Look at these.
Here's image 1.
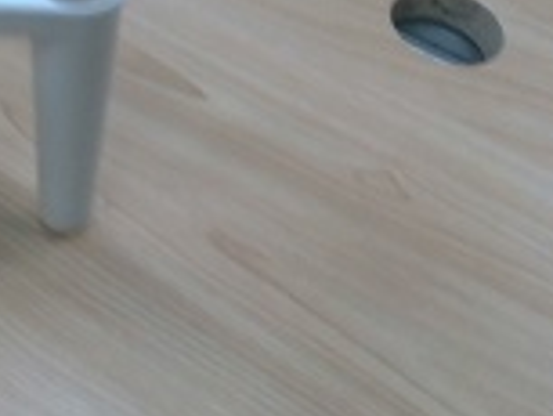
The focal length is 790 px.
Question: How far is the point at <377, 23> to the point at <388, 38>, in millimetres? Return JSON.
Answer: {"estimate_mm": 10}

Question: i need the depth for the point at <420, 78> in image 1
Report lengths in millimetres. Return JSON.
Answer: {"estimate_mm": 332}

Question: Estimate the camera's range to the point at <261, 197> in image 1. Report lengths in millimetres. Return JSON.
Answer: {"estimate_mm": 278}

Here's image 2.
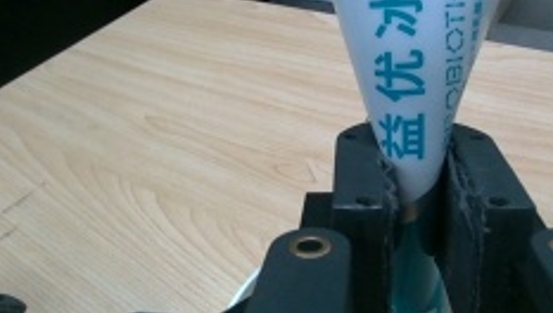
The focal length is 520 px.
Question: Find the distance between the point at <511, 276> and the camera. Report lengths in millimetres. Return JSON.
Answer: {"estimate_mm": 72}

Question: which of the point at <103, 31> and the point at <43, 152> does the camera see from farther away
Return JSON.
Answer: {"estimate": "point at <103, 31>"}

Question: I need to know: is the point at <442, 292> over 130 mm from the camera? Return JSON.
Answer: {"estimate": false}

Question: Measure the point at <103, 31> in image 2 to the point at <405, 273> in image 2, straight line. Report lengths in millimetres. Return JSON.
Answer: {"estimate_mm": 492}

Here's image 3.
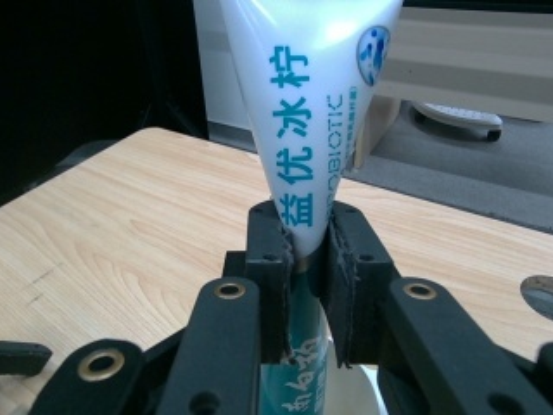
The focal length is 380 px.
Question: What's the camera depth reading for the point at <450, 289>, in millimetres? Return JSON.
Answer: {"estimate_mm": 316}

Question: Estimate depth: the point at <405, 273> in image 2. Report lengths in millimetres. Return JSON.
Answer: {"estimate_mm": 92}

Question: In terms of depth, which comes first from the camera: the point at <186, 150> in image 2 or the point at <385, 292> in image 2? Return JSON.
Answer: {"estimate": "point at <385, 292> in image 2"}

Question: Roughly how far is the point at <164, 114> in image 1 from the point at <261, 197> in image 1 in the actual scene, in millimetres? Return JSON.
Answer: {"estimate_mm": 50}

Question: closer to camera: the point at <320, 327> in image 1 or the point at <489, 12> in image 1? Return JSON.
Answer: {"estimate": "point at <320, 327> in image 1"}

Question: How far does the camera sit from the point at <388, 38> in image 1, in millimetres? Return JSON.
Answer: {"estimate_mm": 342}

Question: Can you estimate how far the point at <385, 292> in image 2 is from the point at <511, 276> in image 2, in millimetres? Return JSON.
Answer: {"estimate_mm": 19}

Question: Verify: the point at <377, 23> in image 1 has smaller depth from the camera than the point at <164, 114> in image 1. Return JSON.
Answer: {"estimate": false}

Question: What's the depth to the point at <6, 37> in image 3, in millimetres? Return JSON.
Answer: {"estimate_mm": 1119}

